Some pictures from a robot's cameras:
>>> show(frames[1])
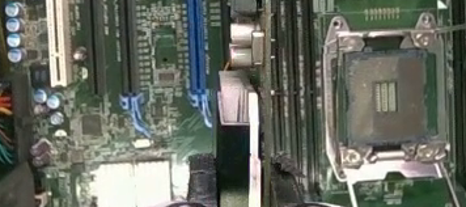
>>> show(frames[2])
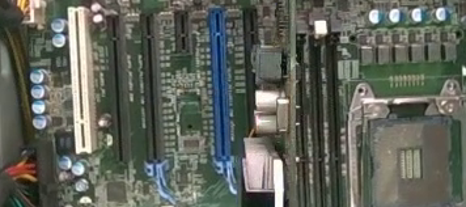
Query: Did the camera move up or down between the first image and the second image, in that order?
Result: up
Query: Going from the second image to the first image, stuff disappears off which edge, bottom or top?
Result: top
